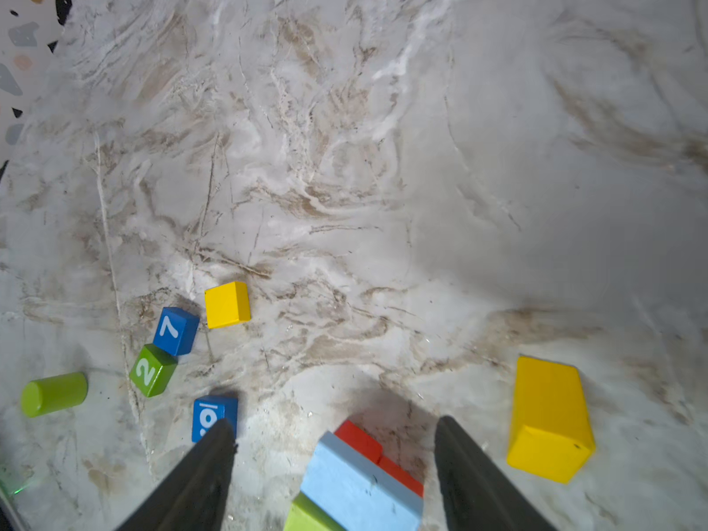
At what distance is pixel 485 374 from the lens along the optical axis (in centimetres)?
18.6

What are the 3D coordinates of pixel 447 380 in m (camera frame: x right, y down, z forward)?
(0.058, 0.067, 0.191)

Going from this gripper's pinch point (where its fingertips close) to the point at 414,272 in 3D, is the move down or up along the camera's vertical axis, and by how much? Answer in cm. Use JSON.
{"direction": "up", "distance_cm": 4.5}

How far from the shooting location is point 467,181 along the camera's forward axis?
20.2 centimetres

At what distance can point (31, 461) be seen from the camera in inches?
11.44

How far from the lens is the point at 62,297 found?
30.5cm

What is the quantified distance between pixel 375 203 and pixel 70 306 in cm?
34.0

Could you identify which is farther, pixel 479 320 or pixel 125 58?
pixel 125 58

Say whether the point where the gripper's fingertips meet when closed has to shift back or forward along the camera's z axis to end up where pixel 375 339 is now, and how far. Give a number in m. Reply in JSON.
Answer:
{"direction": "forward", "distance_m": 0.111}

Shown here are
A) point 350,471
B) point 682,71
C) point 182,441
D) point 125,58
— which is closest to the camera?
point 350,471

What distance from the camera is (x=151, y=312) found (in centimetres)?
26.7

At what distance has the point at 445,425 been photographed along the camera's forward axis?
0.090m

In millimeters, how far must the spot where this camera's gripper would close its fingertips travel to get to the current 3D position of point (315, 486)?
91

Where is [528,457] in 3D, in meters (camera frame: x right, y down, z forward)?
(0.092, 0.095, 0.165)

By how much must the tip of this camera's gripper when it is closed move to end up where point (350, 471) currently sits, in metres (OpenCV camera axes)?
(0.005, 0.051, 0.061)

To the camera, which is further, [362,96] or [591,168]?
[362,96]

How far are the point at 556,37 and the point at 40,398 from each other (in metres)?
0.477

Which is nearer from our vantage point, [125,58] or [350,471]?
[350,471]

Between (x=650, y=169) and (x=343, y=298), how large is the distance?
0.191 m

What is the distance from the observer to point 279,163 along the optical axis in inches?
9.63

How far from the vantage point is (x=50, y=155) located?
342 millimetres

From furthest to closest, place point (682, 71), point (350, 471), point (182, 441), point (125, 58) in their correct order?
point (125, 58) → point (182, 441) → point (682, 71) → point (350, 471)

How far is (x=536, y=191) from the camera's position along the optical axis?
7.47 inches

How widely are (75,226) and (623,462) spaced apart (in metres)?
0.494

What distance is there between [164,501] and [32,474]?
403mm

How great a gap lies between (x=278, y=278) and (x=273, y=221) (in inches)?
1.73

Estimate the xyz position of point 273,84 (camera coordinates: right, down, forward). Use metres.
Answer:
(-0.071, -0.149, 0.256)
